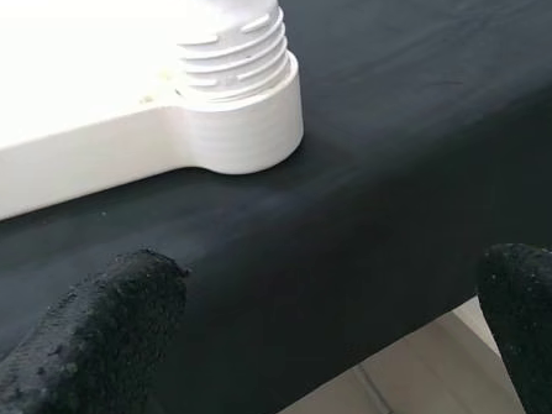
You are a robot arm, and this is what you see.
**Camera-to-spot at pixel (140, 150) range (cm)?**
21.2 centimetres.

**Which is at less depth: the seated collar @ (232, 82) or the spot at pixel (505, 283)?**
The spot at pixel (505, 283).

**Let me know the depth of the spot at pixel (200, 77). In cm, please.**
19.2 centimetres.

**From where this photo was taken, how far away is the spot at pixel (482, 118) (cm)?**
22.3 centimetres.

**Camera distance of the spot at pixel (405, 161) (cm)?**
21.3 centimetres.

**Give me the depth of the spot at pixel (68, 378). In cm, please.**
6.1 centimetres.

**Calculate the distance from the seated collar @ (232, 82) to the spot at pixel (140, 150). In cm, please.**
5.1 centimetres.

